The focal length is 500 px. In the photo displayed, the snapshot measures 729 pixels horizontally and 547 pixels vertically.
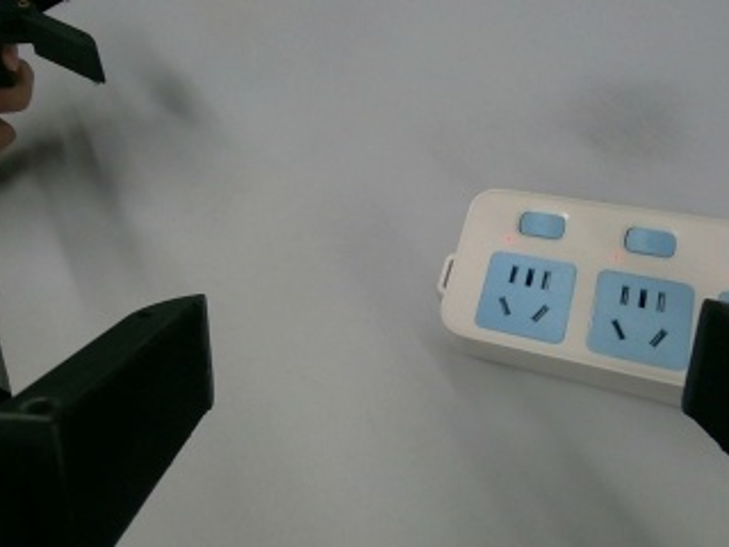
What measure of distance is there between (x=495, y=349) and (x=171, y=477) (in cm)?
15.7

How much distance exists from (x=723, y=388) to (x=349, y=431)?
0.160m

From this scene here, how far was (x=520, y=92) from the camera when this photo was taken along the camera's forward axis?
27.2 cm

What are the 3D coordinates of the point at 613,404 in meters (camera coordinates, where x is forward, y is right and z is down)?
(0.191, 0.100, 0.052)

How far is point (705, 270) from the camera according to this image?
17.6 centimetres

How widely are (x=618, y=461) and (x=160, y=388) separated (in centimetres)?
17.4

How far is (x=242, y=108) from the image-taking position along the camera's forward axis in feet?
1.077

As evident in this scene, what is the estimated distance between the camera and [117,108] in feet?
1.192

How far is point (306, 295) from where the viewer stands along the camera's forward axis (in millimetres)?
253

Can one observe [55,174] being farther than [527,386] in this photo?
Yes

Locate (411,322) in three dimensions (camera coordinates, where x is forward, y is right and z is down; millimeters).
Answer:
(231, 22, 23)

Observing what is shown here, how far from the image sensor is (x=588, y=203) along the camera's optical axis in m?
0.201

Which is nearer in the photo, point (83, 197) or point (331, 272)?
point (331, 272)

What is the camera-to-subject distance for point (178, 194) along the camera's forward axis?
0.309m

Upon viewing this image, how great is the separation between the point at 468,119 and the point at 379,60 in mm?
80

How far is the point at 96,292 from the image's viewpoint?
0.293m

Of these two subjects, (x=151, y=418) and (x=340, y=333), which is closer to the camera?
(x=151, y=418)
